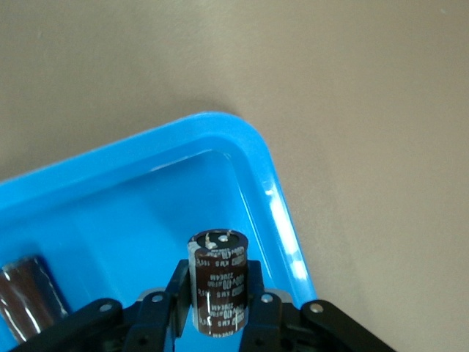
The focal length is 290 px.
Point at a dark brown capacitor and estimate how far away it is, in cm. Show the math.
Pixel: (217, 281)
Opposite edges: (218, 229), (218, 337)
Apparent span = 337 - 229 = 108 px
Real span ≈ 5.2 cm
Depth = focal length · real span / apparent span = 290 · 5.2 / 108 = 14.0 cm
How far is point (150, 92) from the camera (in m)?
0.19
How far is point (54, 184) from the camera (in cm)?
16.6
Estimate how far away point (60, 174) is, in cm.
16.5
